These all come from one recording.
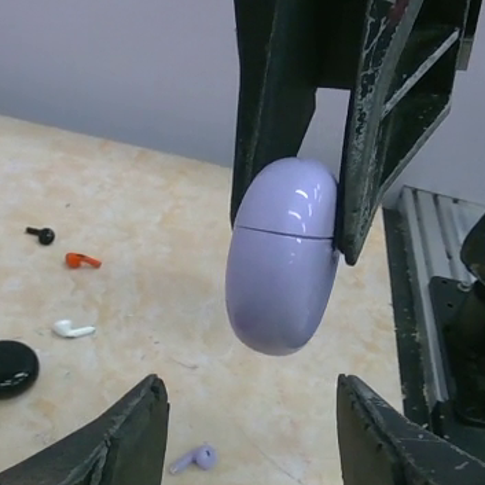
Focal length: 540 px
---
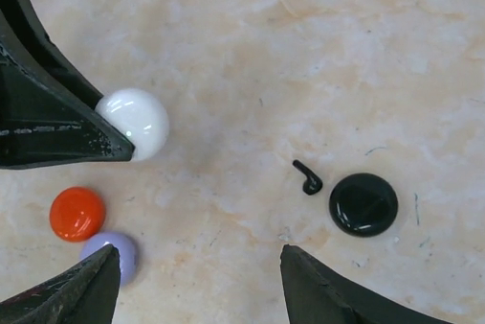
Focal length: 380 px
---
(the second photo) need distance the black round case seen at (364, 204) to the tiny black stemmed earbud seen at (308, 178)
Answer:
0.046 metres
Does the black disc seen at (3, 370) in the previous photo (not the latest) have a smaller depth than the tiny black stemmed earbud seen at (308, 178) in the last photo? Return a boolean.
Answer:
false
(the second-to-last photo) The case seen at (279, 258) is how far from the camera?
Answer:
0.115 metres
